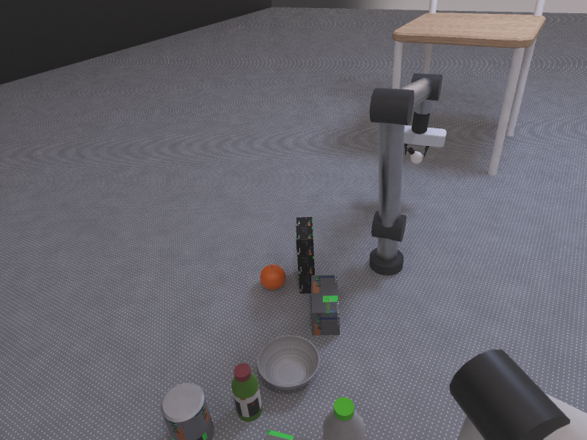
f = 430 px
Prompt: The bottle at x=246, y=393 is how far from the camera, in cm?
Response: 76.3 centimeters

Prompt: Find the distance between the bowl at x=288, y=361 and the bottle at x=246, y=393. Give it in cm.
Response: 16.6 centimeters

Prompt: how far between the can at x=187, y=413 and pixel x=386, y=248
Give it in cm.
Response: 61.6 centimeters

Prompt: What's the range from the camera to the box at x=325, y=305, in cm?
Response: 94.8 centimeters

Prompt: Compare pixel x=177, y=309 with the can at x=187, y=413: which one is closer to the camera?
Response: the can at x=187, y=413

